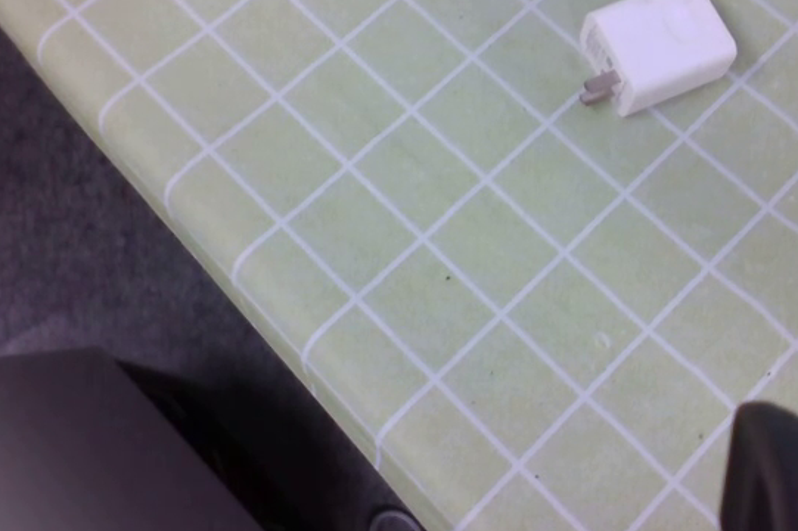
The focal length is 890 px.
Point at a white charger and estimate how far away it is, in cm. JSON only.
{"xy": [655, 44], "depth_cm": 38.5}
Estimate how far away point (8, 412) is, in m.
0.620
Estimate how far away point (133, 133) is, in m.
0.401
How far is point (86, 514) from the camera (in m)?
0.586
